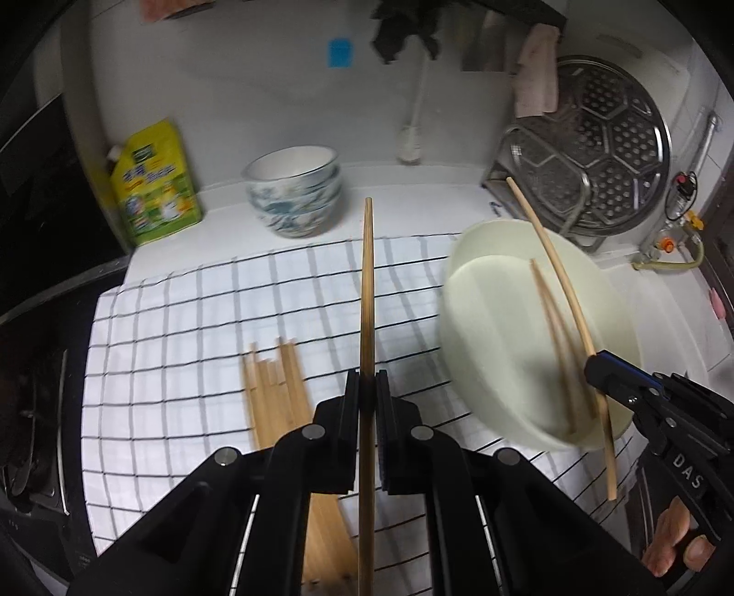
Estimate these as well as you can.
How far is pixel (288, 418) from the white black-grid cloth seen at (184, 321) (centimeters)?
16.8 centimeters
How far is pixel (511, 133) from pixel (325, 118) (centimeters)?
34.0 centimeters
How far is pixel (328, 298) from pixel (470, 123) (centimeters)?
41.0 centimeters
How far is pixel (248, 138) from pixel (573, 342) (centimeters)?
52.9 centimeters
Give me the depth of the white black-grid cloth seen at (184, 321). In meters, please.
0.275 meters
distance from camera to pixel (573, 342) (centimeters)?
28.6 centimeters
